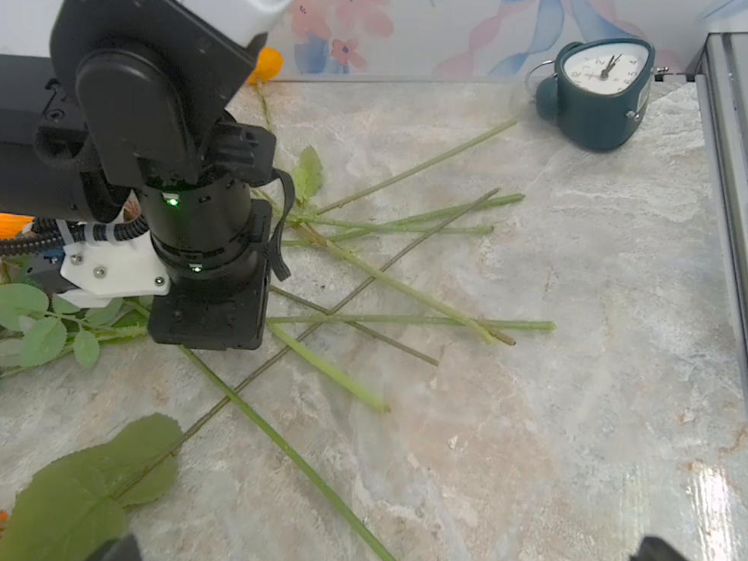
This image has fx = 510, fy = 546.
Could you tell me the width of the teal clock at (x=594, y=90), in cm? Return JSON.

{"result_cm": 9.2}

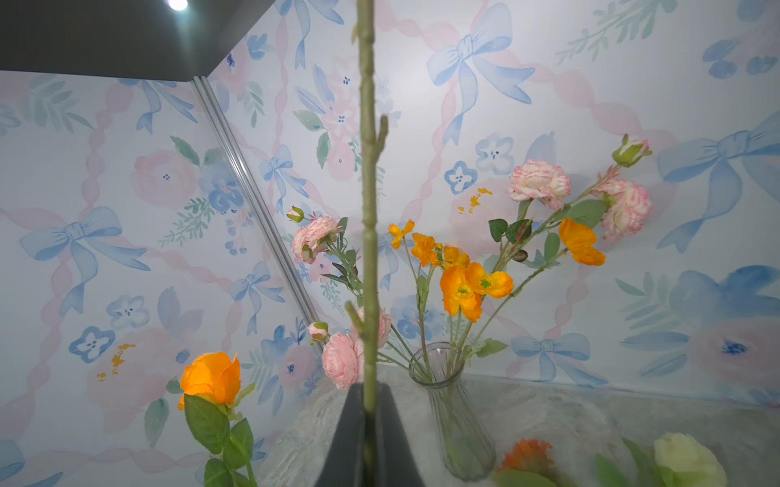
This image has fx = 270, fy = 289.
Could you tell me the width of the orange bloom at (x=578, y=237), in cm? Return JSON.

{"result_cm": 3.9}

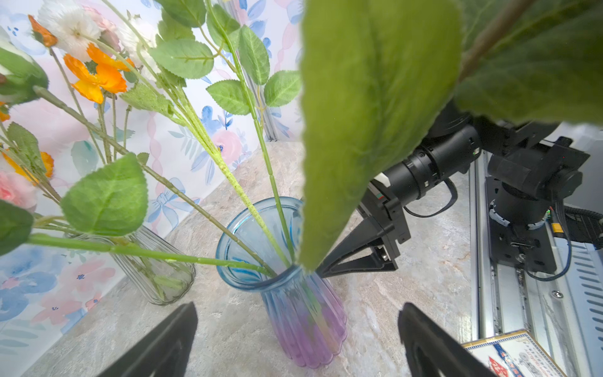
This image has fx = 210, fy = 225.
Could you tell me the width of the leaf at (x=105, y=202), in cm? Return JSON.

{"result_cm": 4.2}

